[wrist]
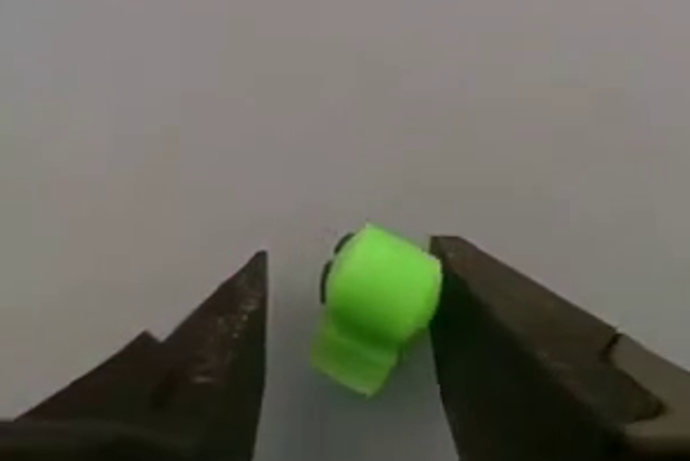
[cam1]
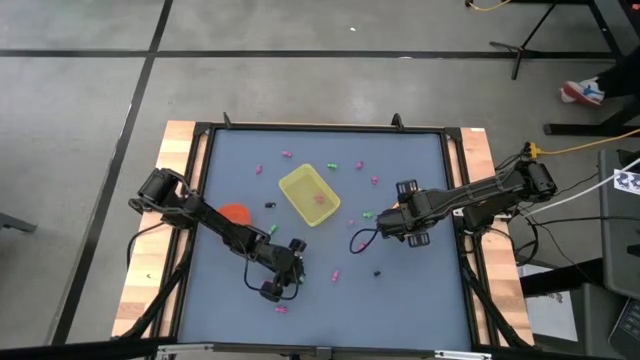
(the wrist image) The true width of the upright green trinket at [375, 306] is 1.3 centimetres.
